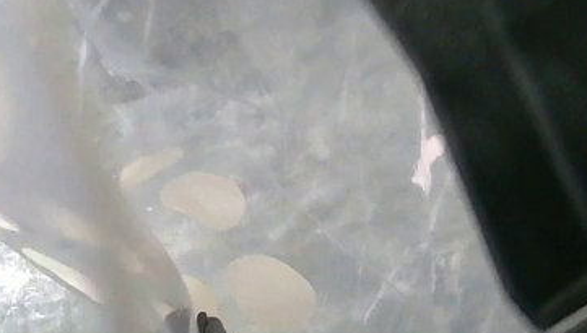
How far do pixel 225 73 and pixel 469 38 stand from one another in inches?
9.97

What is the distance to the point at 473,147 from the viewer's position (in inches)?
4.72

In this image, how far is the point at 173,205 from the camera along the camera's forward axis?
37.4cm

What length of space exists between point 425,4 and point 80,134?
267 millimetres

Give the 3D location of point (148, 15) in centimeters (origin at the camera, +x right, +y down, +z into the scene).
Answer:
(-7.2, -7.4, 35.0)

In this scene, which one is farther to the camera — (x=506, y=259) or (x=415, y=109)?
(x=415, y=109)

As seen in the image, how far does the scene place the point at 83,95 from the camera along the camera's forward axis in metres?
0.353

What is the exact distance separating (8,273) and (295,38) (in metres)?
0.199

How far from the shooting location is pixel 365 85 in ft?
1.225

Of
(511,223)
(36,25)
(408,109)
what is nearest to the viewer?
(511,223)

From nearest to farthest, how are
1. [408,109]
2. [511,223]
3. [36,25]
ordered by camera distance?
[511,223], [36,25], [408,109]

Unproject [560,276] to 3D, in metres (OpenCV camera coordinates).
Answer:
(0.039, 0.017, 0.107)

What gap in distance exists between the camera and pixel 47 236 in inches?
14.56

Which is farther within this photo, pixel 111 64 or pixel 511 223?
pixel 111 64

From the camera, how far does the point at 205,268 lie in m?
0.385

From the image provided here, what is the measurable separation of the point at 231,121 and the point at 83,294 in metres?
0.128

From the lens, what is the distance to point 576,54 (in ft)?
0.334

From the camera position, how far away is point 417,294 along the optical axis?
1.335 feet

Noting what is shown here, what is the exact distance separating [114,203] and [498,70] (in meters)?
0.288

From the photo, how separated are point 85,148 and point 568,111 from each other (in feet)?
0.966

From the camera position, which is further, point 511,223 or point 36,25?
point 36,25

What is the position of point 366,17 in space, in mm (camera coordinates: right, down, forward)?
(35, -73, 365)

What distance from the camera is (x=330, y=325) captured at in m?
0.404
